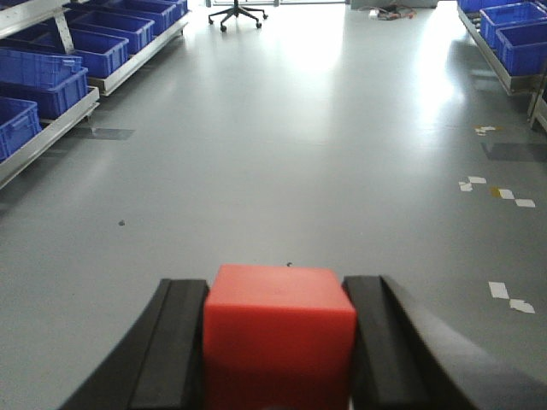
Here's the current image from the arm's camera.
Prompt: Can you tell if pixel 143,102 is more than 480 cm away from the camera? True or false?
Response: false

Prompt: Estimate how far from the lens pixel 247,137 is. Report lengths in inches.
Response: 91.7 in

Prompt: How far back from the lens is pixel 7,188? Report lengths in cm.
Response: 204.2 cm

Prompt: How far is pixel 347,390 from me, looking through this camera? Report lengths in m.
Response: 0.099 m

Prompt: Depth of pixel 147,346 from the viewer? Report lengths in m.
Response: 0.087 m

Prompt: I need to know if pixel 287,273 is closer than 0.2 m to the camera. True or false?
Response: true

